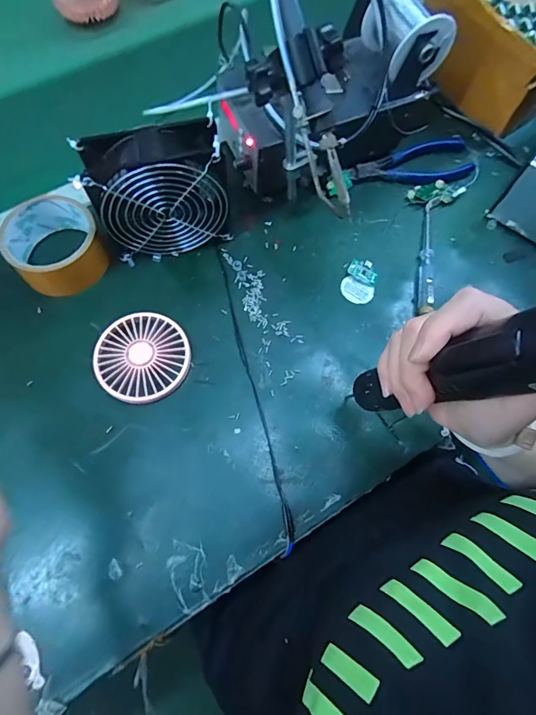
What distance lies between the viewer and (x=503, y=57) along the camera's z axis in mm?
435

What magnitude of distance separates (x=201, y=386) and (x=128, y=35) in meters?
0.55

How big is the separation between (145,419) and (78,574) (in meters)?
0.13

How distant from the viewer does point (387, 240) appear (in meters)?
0.46

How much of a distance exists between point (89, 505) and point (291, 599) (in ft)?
0.62

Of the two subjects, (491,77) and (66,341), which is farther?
(491,77)

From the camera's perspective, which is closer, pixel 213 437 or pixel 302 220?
pixel 213 437

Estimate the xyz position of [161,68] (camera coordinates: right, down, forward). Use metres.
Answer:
(-0.132, -0.359, 0.520)

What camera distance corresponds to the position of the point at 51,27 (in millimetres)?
566

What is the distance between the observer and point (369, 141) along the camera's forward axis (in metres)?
0.48

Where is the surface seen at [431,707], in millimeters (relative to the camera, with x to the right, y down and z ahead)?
(72, 156, 187)

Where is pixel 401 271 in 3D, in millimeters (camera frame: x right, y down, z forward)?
(140, -91, 445)

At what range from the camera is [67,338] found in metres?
0.41

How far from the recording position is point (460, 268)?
44.5cm

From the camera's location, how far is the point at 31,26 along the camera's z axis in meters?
0.56

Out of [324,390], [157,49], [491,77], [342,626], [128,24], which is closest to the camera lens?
[342,626]

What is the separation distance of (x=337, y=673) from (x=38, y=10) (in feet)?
2.65

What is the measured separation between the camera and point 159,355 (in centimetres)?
38.8

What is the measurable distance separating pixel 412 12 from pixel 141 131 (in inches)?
10.83

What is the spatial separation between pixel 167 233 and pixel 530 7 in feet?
1.64

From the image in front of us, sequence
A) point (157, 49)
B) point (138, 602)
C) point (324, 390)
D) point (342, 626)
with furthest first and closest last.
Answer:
1. point (157, 49)
2. point (324, 390)
3. point (138, 602)
4. point (342, 626)

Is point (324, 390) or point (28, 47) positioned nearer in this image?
point (324, 390)

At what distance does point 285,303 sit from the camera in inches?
16.73
